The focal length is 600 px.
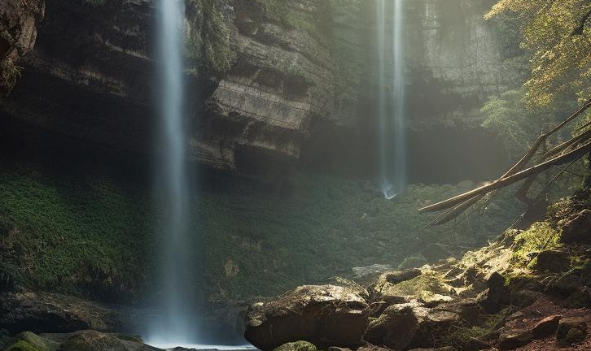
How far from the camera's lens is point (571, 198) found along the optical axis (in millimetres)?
14816

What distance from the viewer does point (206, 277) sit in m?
26.2

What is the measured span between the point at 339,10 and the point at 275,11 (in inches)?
253

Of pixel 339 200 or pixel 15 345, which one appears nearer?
pixel 15 345

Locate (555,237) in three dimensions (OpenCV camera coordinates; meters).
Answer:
(5.51, 1.30, 13.16)

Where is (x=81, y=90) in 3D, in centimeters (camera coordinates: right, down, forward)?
(-763, -304, 2097)

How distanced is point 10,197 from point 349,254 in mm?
16909

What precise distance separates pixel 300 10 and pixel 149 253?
49.8 feet

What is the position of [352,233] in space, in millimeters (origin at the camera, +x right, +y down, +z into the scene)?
(2944, 3039, 32218)

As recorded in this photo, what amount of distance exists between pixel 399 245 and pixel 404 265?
8.32 feet

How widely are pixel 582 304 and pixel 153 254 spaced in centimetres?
1810

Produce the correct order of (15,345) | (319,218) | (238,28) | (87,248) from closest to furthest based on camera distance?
(15,345) → (87,248) → (238,28) → (319,218)

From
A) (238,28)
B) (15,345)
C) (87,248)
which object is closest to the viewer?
(15,345)

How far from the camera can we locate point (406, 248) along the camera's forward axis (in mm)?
31506

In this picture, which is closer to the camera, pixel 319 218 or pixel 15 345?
pixel 15 345

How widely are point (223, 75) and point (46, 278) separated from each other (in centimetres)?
1047

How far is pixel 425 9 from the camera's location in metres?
35.6

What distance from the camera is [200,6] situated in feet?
78.6

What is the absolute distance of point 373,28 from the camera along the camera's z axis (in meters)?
35.0

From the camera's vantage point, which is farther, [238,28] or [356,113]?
[356,113]

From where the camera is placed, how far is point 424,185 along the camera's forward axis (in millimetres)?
35158

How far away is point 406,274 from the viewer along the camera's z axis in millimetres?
18412

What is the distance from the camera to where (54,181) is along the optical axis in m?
22.5
